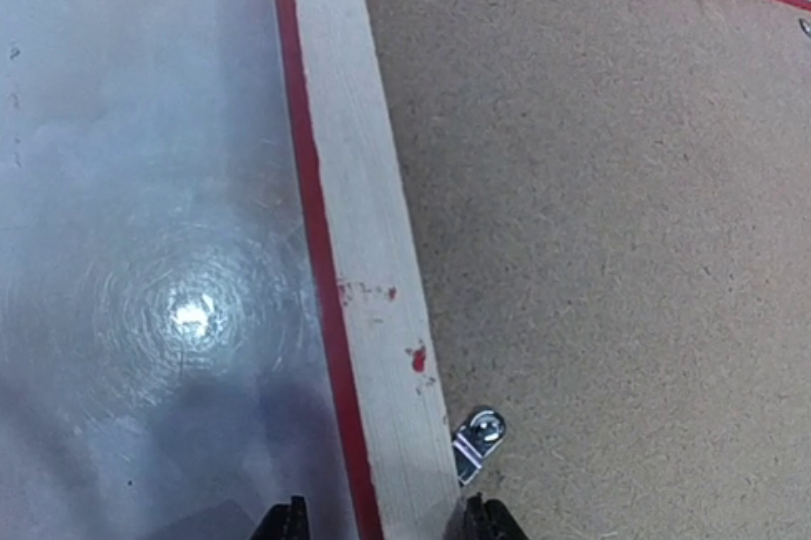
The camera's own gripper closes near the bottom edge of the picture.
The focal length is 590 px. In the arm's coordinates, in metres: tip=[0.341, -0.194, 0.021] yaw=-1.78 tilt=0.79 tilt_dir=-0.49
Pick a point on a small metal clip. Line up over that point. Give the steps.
Small metal clip: at (481, 434)
Spot straight below the gripper: (384, 527)
Gap right in the picture ≈ 0.022 m
Gap up in the picture ≈ 0.016 m
Picture right, in the arm's axes = (cos(yaw), sin(yaw)) = (cos(-1.78), sin(-1.78)) = (-0.208, -0.978)
Picture up, in the arm's axes = (-sin(yaw), cos(yaw)) = (0.978, -0.208)
Move = gap right × picture right + gap up × picture up = 0.022 × (-0.208, -0.978) + 0.016 × (0.978, -0.208) = (0.011, -0.025) m
Target = tip + move = (0.341, -0.194) + (0.011, -0.025) = (0.352, -0.219) m
Distance to move = √(0.011² + (-0.025)²) = 0.027 m
Lined up already (within 0.02 m)? 0.027 ≥ 0.02, so no
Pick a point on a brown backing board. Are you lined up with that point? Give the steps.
Brown backing board: at (658, 195)
Spot straight below the gripper: (384, 527)
Gap right in the picture ≈ 0.075 m
Gap up in the picture ≈ 0.070 m
Picture right, in the arm's axes = (cos(yaw), sin(yaw)) = (cos(-1.78), sin(-1.78)) = (-0.208, -0.978)
Picture up, in the arm's axes = (-sin(yaw), cos(yaw)) = (0.978, -0.208)
Move = gap right × picture right + gap up × picture up = 0.075 × (-0.208, -0.978) + 0.070 × (0.978, -0.208) = (0.053, -0.088) m
Target = tip + move = (0.341, -0.194) + (0.053, -0.088) = (0.394, -0.282) m
Distance to move = √(0.053² + (-0.088)²) = 0.103 m
Lined up (within 0.02 m)? 0.103 ≥ 0.02, so no
